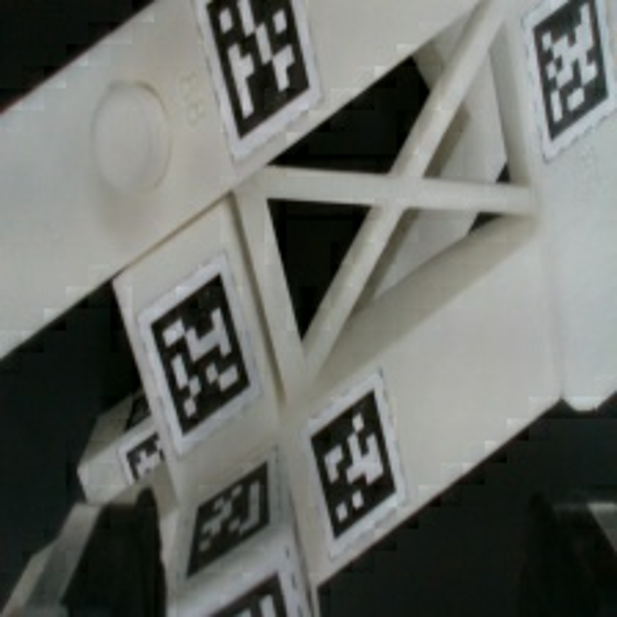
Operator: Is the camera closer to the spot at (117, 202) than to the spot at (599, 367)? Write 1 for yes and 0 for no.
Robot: 1
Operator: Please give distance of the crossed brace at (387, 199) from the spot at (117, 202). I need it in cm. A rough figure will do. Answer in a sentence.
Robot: The actual distance between the crossed brace at (387, 199) and the spot at (117, 202) is close to 7 cm.
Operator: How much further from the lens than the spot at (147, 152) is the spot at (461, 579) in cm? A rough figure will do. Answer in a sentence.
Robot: Seen from the camera, the spot at (461, 579) lies further off than the spot at (147, 152) by about 14 cm.
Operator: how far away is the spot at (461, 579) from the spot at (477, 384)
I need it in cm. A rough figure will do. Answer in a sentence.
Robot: The distance of the spot at (477, 384) from the spot at (461, 579) is about 14 cm.
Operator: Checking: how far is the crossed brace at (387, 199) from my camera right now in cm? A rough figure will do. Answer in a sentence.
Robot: The camera is separated from the crossed brace at (387, 199) by 13 cm.
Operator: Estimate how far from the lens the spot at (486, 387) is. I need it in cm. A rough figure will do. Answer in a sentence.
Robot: In this image, the depth of the spot at (486, 387) is roughly 13 cm.
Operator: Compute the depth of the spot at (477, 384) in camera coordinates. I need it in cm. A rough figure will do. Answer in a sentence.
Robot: The distance from the camera to the spot at (477, 384) is 13 cm.
